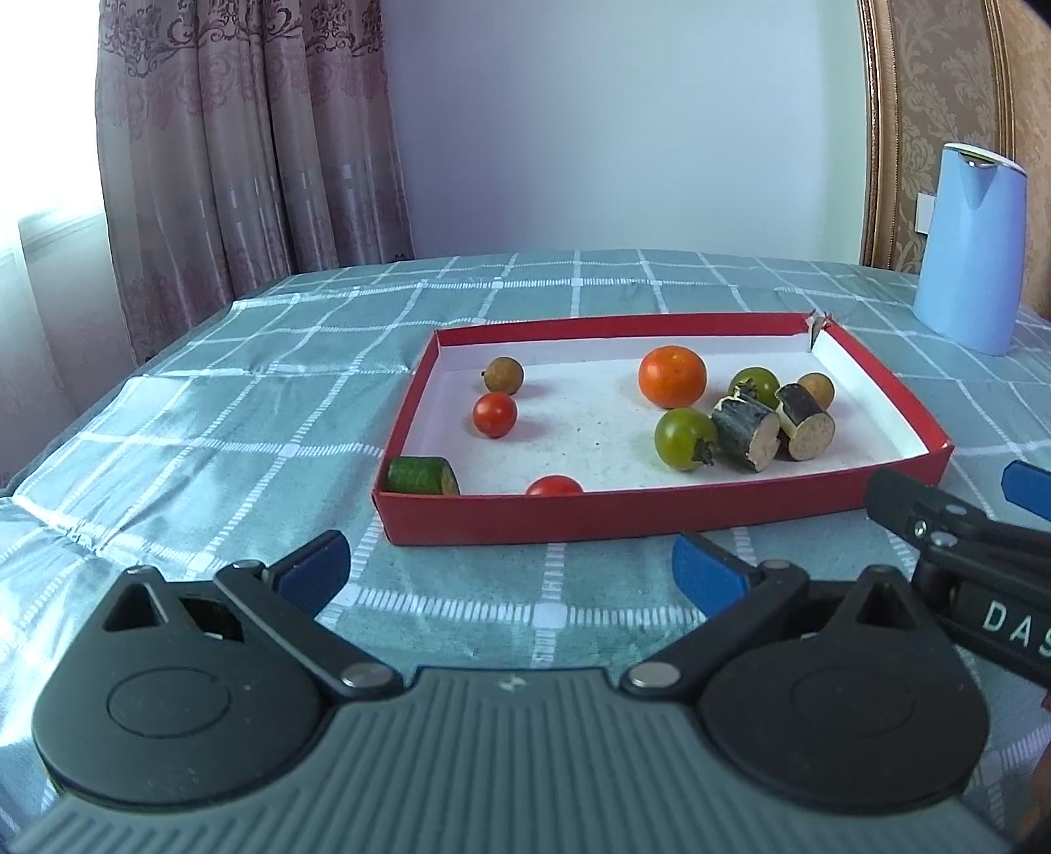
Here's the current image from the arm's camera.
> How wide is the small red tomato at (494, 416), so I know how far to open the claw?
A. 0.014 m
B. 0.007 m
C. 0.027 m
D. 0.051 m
C
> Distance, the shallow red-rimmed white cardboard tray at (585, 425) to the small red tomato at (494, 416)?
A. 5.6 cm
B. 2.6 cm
A
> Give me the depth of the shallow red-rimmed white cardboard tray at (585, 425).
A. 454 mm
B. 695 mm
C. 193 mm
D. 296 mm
D
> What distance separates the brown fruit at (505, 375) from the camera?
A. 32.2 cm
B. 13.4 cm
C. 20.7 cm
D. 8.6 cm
A
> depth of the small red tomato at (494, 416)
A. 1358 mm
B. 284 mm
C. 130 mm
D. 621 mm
B
